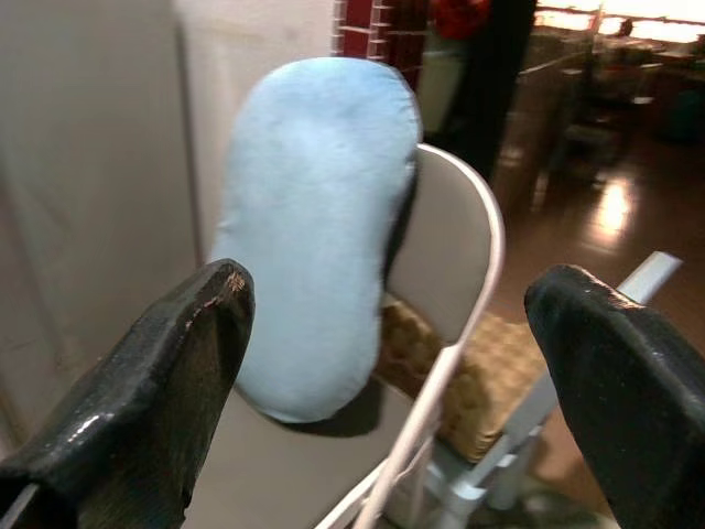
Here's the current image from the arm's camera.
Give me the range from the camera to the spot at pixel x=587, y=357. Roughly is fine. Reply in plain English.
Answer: The camera is separated from the spot at pixel x=587, y=357 by 80 mm.
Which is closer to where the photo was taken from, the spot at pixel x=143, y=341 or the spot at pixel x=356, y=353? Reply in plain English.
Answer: Depth-wise, of the spot at pixel x=143, y=341 and the spot at pixel x=356, y=353, the nearer is the spot at pixel x=143, y=341.
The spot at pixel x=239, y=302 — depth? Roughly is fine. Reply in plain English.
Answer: The z-distance from the camera to the spot at pixel x=239, y=302 is 91 mm.
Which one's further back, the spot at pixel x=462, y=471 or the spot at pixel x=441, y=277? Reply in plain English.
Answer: Of the pair the spot at pixel x=462, y=471 and the spot at pixel x=441, y=277, the one farther out is the spot at pixel x=462, y=471.
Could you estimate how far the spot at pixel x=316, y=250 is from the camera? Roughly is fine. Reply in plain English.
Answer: The spot at pixel x=316, y=250 sits 538 mm from the camera.
